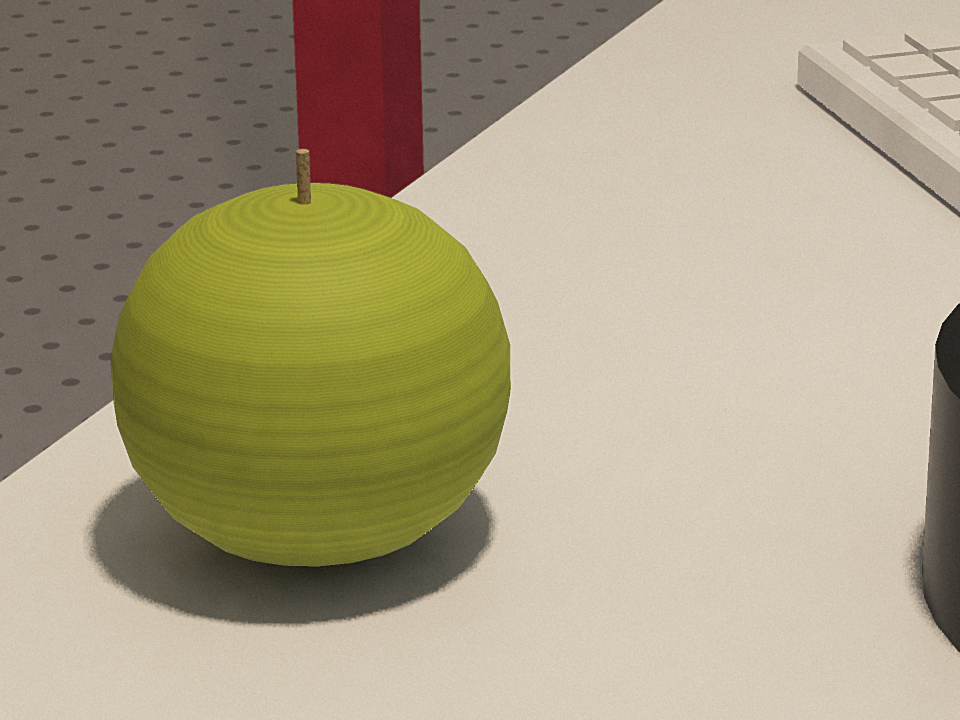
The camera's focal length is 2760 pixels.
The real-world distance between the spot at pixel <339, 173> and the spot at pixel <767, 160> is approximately 1296 millimetres.
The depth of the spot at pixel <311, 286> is 499 millimetres.
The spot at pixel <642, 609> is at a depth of 520 millimetres.
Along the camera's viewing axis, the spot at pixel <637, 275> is 670 millimetres out.
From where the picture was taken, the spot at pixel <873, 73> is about 764 millimetres away.
